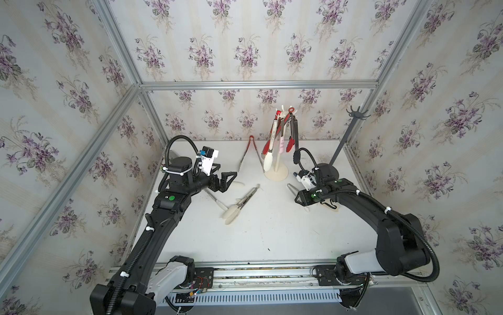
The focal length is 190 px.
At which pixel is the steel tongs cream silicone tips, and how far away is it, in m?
(231, 213), 0.881 m
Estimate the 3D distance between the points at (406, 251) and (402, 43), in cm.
84.6
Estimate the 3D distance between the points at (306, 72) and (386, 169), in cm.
62.7
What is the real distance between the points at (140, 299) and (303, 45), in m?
1.036
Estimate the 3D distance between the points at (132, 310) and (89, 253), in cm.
48.2
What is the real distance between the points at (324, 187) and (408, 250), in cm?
27.0
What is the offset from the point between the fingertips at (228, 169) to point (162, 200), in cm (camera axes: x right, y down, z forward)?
-15.1, 7.3, -21.1
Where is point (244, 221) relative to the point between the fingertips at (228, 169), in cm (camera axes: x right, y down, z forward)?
5.4, 25.2, 17.2
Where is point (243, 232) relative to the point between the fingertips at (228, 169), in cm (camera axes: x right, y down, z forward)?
5.1, 29.2, 13.2
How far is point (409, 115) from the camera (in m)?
0.833
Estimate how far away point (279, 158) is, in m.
0.979
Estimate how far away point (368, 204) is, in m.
0.525
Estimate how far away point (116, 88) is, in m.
0.820
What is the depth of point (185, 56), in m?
0.883
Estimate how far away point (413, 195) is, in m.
0.809
